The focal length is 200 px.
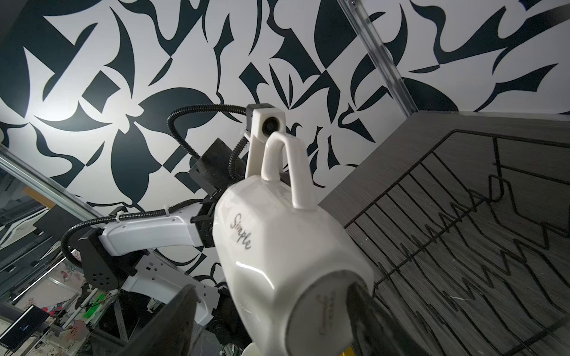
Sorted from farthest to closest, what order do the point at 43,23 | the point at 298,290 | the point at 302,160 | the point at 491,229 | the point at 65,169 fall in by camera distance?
the point at 65,169 > the point at 43,23 > the point at 491,229 > the point at 302,160 > the point at 298,290

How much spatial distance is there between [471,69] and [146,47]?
0.82 metres

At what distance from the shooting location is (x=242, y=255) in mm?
103

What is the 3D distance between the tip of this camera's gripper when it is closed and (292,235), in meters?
0.03

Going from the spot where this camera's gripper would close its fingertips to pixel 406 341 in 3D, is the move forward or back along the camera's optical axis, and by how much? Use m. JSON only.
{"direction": "back", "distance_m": 0.034}

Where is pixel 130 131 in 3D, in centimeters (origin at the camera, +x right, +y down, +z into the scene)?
(-44.2, -14.1, 62.3)

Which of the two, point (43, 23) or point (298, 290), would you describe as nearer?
point (298, 290)

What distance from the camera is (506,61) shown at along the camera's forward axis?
39.1 centimetres

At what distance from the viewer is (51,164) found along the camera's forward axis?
24.56 inches

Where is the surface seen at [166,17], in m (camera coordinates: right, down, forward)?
(-0.290, -0.418, 0.549)

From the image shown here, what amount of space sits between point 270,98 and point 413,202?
1.583 feet

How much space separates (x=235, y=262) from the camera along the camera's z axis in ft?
0.35

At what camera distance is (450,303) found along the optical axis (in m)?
0.29

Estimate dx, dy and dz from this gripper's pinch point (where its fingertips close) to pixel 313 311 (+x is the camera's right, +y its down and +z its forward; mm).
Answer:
(18, 1, -10)

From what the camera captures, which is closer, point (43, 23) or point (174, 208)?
point (174, 208)

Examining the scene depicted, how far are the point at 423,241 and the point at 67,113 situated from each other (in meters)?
0.96

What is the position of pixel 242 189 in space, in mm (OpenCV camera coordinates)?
(-23, 7, 154)

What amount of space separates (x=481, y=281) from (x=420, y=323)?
0.10m

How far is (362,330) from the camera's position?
79 mm

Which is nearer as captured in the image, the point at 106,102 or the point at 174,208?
the point at 174,208

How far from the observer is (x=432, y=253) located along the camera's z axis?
35.3 cm

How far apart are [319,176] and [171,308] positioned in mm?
719

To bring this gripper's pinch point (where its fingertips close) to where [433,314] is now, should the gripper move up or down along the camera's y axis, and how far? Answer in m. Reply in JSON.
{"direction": "down", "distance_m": 0.140}

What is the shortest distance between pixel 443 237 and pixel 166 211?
1.631 feet

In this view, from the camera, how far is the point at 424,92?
60.7 centimetres

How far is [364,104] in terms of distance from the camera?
0.69 m

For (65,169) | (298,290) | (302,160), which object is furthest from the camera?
(65,169)
